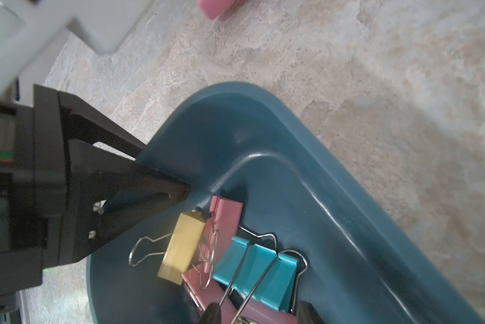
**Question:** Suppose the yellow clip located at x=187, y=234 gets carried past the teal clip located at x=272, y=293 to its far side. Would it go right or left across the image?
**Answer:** Right.

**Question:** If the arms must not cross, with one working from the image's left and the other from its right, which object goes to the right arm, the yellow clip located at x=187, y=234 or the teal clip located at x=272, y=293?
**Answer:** The teal clip.

